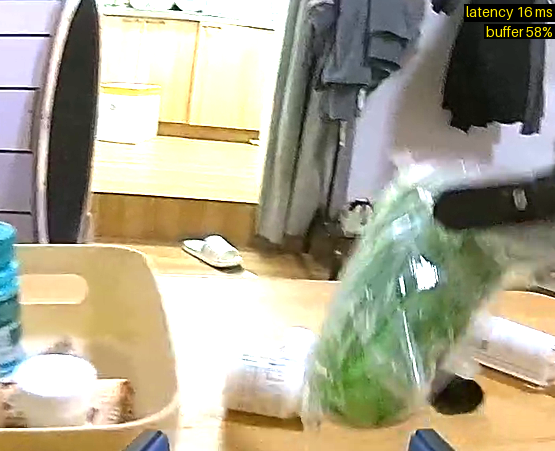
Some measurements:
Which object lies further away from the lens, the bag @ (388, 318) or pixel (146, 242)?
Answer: Pixel (146, 242).
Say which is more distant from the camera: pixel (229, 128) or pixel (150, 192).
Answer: Farther: pixel (229, 128)
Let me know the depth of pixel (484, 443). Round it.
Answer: 32 cm, roughly.
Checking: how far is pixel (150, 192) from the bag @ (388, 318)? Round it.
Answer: Around 211 cm.
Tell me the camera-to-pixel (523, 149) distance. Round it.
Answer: Pixel (523, 149) sits about 225 cm away.
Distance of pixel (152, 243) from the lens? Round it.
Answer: That's 218 cm.
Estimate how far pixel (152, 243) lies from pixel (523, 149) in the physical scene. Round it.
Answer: roughly 152 cm
